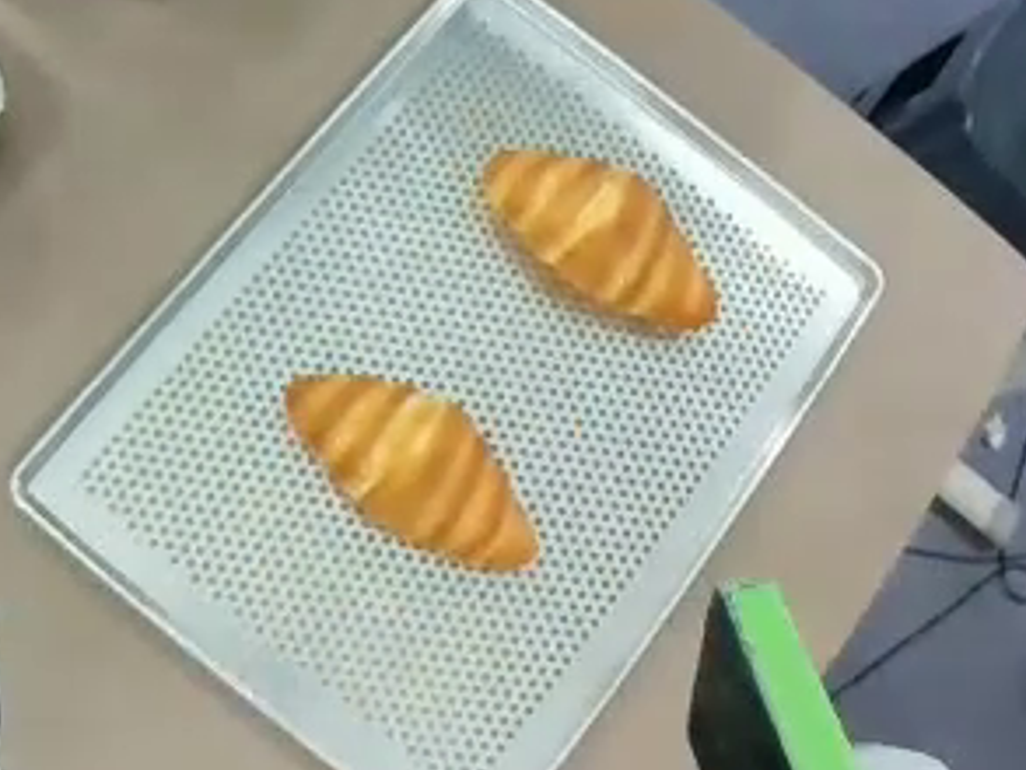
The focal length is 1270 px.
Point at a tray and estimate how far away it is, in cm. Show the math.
Location: (439, 684)
Opposite edges: (236, 222), (688, 583)
Span in the image = √((688 - 236)² + (583 - 222)²) = 578 px
Real span ≈ 30.9 cm
Depth = focal length × real span / span in the image = 1270 × 30.9 / 578 = 67.9 cm
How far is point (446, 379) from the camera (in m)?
0.666
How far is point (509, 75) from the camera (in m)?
0.722
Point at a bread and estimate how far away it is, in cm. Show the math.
Location: (400, 449)
Opposite edges: (324, 375), (518, 568)
Span in the image = √((518 - 324)² + (568 - 375)²) = 274 px
Real span ≈ 13.7 cm
Depth = focal length × real span / span in the image = 1270 × 13.7 / 274 = 63.5 cm
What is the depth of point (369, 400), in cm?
62.0
